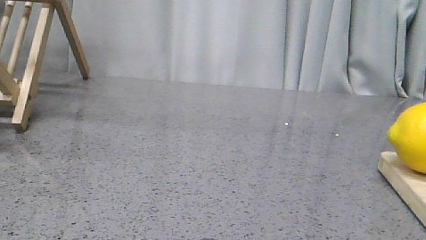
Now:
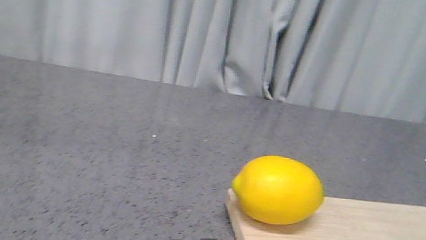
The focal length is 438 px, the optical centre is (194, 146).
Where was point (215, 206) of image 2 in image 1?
[364, 176]
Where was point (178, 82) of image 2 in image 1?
[301, 88]
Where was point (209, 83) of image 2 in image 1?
[335, 86]
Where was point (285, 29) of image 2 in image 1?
[414, 17]
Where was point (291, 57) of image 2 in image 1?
[424, 47]
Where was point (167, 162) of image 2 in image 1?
[304, 142]
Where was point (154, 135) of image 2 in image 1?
[285, 124]
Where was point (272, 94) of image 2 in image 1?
[407, 91]
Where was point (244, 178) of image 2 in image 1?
[403, 123]
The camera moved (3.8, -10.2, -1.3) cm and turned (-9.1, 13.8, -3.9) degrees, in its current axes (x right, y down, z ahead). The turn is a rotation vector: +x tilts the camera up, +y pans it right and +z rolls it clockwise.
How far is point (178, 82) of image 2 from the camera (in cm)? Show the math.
Match in image 1: (301, 88)
Lens distortion: small
Corrected for the turn = (301, 88) rotated by (9.1, -13.8, 3.9) degrees = (201, 22)
Shift in y = 22 − 82 = -60 px
Pixels from centre = 22 − 146 = -124 px
Depth = (focal length × move down − pixels from centre × move ahead) / shift = (438 × (-10.2) − (-124) × (-1.3)) / (-60) = (-4467.6 − 161.2) / (-60) = -4628.8 / (-60) = 77.1 cm
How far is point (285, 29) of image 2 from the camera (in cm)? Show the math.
Match in image 1: (414, 17)
Lens distortion: small
Corrected for the turn = (414, 17) rotated by (9.1, -13.8, 3.9) degrees = (312, -36)
Shift in y = -36 − 29 = -65 px
Pixels from centre = -36 − 146 = -182 px
Depth = (focal length × move down − pixels from centre × move ahead) / shift = (438 × (-10.2) − (-182) × (-1.3)) / (-65) = (-4467.6 − 236.6) / (-65) = -4704.2 / (-65) = 72.4 cm
